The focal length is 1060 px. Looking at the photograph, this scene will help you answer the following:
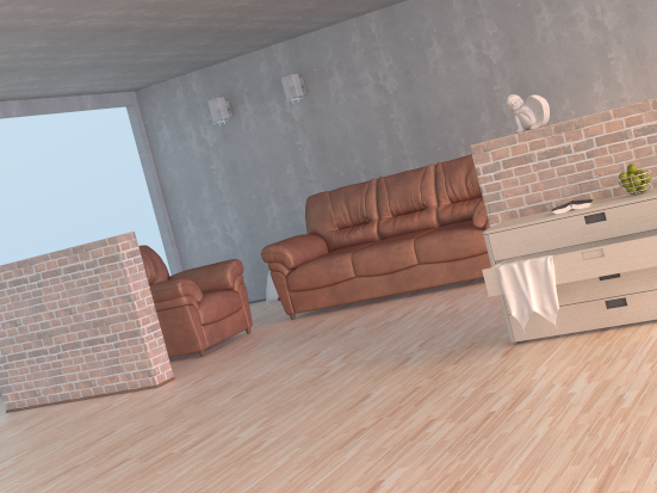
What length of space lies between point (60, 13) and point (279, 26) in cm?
312

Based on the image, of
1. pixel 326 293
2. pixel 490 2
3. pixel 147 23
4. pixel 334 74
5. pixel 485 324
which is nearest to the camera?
pixel 485 324

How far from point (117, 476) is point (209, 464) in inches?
20.3

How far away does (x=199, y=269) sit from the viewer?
879 cm

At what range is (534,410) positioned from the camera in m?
4.17

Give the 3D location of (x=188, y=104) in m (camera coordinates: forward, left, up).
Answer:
(10.98, 1.45, 1.47)

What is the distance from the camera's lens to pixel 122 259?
23.3ft

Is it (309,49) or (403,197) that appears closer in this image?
(403,197)

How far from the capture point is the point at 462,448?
3911 millimetres

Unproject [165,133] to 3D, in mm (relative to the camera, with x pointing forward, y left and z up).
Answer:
(11179, 1726, 1198)

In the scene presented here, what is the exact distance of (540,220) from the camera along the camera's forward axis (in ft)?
17.4

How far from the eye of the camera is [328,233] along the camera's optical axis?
366 inches

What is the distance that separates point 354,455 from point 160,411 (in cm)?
234

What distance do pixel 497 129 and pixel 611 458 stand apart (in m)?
6.46

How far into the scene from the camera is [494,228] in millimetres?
5479

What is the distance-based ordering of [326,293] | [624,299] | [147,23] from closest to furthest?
[624,299]
[147,23]
[326,293]

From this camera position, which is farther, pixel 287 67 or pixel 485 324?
pixel 287 67

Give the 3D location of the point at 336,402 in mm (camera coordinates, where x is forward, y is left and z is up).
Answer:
(5232, -42, -771)

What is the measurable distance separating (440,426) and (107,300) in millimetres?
3540

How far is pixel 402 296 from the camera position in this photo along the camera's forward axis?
8.52 m

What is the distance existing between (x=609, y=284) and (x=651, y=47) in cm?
429

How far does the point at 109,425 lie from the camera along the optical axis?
20.5 feet

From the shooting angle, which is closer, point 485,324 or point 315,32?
point 485,324
